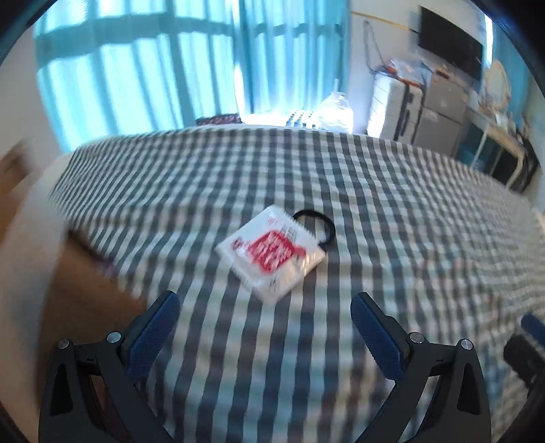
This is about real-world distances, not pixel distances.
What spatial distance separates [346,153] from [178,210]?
0.174 metres

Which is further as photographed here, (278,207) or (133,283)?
(278,207)

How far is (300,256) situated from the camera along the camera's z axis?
132mm

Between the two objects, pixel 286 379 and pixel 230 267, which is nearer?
pixel 286 379

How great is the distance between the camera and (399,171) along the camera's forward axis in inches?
7.08

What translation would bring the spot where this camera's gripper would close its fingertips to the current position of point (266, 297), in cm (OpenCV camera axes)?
(0.2, 0.2, -1.4)

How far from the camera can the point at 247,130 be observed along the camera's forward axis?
0.229 metres

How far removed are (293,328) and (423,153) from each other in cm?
25.7

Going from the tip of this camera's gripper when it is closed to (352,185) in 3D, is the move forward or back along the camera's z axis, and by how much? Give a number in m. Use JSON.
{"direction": "forward", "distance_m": 0.043}

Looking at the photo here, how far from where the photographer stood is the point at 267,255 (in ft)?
0.434

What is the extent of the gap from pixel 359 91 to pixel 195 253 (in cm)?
172.2

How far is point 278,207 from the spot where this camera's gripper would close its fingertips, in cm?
6.2

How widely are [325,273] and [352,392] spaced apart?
2.96 inches

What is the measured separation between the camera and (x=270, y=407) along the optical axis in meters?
0.079

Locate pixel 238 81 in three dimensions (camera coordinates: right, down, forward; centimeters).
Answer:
(-20.6, -122.7, 136.9)

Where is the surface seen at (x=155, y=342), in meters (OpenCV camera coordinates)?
(-0.046, 0.046, 0.071)

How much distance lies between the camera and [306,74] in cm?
127.5

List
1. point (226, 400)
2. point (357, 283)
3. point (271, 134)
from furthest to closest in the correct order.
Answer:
point (271, 134)
point (357, 283)
point (226, 400)

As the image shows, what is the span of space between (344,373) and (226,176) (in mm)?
177

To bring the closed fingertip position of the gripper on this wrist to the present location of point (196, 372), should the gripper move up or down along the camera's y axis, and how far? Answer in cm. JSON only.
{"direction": "down", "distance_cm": 3.8}

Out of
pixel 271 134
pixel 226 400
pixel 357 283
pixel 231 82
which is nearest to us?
pixel 226 400

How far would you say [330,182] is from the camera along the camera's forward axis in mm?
175

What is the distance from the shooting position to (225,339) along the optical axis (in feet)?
0.332

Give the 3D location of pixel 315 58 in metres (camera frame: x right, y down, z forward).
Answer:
(0.396, -1.335, 1.152)

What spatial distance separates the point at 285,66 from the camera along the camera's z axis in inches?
49.57

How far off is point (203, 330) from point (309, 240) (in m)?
0.088

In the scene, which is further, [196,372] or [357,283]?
[357,283]
